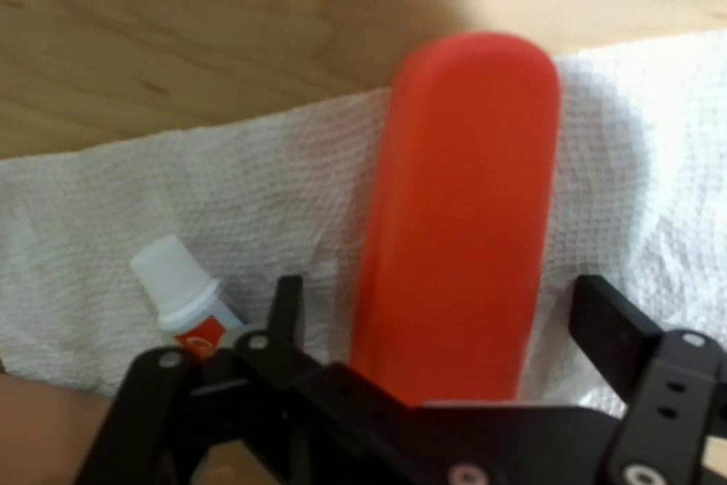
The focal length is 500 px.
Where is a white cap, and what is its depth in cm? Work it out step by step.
Pixel: (177, 280)
Edges: (152, 242), (191, 301)
Apparent span = sqrt((191 - 152)**2 + (301 - 242)**2) = 71 px
Real span ~ 2.3 cm
Depth = focal length * real span / apparent span = 500 * 2.3 / 71 = 16.2 cm
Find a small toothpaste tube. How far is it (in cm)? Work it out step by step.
Pixel: (195, 313)
Edges: (158, 320), (208, 272)
Apparent span = sqrt((208 - 158)**2 + (320 - 272)**2) = 69 px
Real span ~ 2.1 cm
Depth = focal length * real span / apparent span = 500 * 2.1 / 69 = 15.2 cm
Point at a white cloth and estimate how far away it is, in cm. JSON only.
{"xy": [35, 224], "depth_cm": 16.3}
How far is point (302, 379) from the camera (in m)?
0.094
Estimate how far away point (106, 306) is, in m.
0.176
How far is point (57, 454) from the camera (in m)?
0.164
